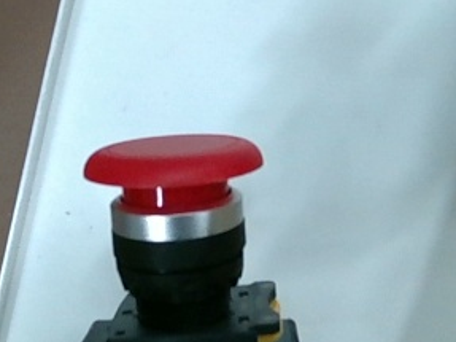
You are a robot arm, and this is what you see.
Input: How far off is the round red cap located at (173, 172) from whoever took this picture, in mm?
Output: 129mm.
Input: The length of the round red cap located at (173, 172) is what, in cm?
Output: 3.6cm.
